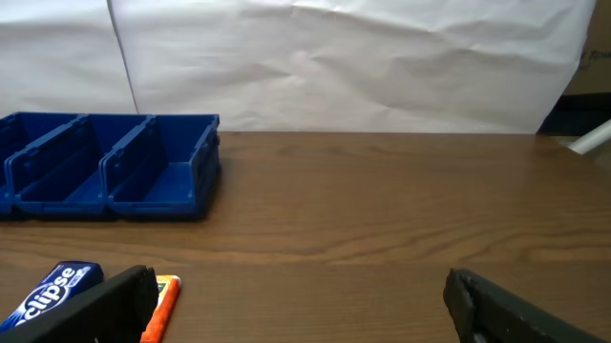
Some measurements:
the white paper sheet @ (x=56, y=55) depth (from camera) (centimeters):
51.9
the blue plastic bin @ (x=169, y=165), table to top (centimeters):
8.3
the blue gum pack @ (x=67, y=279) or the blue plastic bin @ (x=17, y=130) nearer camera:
blue gum pack
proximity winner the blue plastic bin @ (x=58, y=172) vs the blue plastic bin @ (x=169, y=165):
blue plastic bin @ (x=58, y=172)
